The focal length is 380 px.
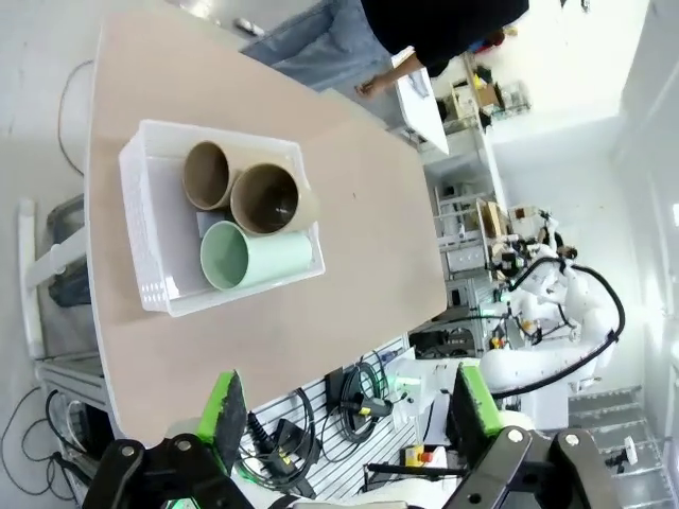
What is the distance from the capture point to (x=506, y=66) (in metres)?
4.15

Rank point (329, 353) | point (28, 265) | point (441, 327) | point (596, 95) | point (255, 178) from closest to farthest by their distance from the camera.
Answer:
1. point (255, 178)
2. point (329, 353)
3. point (28, 265)
4. point (441, 327)
5. point (596, 95)

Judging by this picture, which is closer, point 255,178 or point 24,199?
point 255,178

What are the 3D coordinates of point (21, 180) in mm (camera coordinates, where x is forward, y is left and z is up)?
(916, 1022, 254)

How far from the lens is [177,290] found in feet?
1.49

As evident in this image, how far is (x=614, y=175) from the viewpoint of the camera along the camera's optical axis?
4.05 m

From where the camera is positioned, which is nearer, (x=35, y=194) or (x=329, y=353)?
(x=329, y=353)

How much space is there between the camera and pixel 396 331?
3.081 feet

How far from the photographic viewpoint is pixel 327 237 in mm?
748

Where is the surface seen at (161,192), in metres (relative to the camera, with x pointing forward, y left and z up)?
(0.451, 0.226, 0.086)

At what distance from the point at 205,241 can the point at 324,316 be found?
29.6cm

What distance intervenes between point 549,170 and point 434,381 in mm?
4509

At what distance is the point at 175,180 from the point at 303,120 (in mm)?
355

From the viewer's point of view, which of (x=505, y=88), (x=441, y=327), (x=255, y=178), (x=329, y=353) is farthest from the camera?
(x=505, y=88)

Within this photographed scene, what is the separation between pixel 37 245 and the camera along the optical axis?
0.95m

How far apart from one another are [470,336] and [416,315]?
2.13 metres

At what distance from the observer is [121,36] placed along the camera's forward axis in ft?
1.31

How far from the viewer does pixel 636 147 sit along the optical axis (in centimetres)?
337.8

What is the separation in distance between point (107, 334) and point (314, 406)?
0.58 meters

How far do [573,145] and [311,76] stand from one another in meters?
4.32

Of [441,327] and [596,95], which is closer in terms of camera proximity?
[441,327]

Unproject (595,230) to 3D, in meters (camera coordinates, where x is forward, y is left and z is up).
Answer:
(4.279, -3.382, 0.384)

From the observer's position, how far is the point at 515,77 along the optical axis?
4.13m
